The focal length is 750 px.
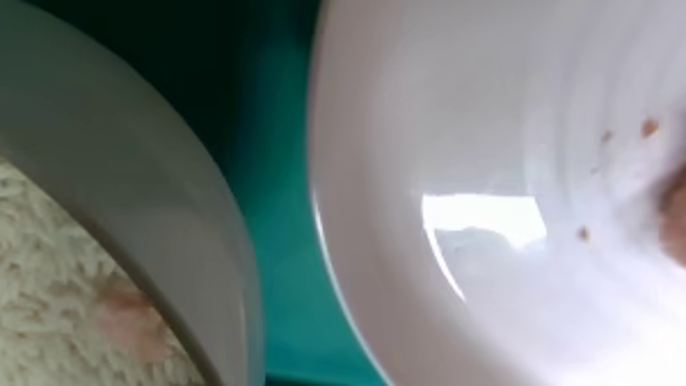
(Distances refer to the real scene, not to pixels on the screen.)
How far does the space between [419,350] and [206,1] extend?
0.076 m

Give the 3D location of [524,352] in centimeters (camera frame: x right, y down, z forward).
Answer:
(3.6, 3.2, 15.3)

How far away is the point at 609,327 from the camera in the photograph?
0.493ft

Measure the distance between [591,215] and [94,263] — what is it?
8.7 cm

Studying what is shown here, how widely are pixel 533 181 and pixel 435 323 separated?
0.109 ft

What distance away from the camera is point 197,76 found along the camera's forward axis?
13.4 cm

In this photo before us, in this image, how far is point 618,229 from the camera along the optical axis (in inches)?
5.49

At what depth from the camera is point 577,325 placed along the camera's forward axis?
151 millimetres

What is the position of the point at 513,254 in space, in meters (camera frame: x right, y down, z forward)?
(0.031, 0.011, 0.143)

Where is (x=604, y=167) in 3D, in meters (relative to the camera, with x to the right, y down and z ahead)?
(0.044, -0.004, 0.133)

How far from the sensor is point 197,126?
0.458 feet

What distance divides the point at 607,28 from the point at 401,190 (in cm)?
4.2

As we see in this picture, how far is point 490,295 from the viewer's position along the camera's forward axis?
0.147m

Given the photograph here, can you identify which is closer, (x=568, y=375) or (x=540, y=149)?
(x=540, y=149)

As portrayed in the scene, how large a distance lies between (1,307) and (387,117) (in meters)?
0.072

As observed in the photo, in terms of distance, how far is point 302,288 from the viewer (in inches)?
6.19

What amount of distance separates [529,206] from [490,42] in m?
0.032

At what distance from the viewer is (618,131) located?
130 millimetres

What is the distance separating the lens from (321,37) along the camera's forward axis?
0.384 feet
